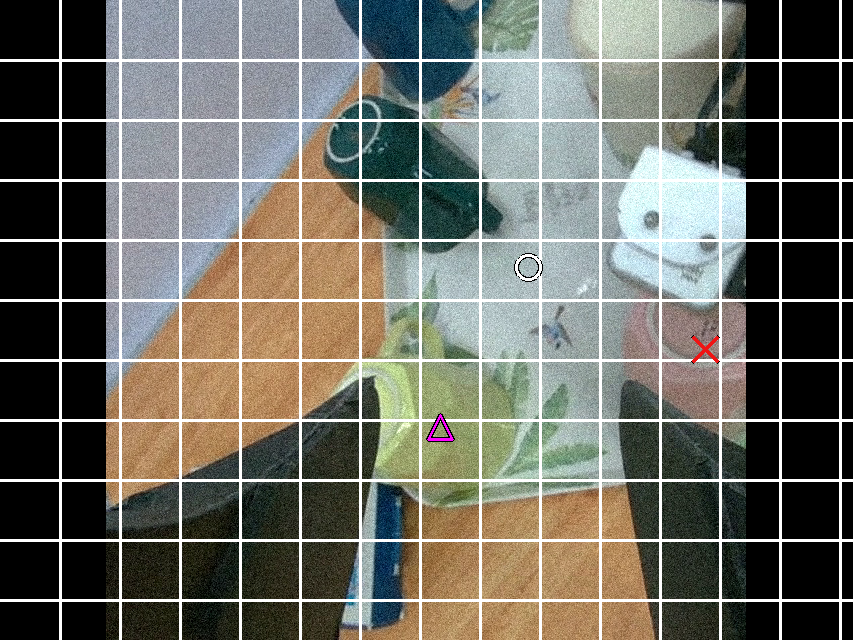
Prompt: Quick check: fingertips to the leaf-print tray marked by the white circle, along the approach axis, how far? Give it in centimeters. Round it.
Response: 22 centimetres

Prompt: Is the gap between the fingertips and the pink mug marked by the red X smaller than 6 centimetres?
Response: nope

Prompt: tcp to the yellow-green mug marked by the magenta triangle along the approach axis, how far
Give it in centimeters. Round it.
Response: 8 centimetres

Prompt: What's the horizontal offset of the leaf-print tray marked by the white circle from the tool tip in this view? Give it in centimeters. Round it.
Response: right by 2 centimetres

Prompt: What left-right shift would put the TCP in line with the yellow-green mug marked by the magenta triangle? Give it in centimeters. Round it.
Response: left by 3 centimetres

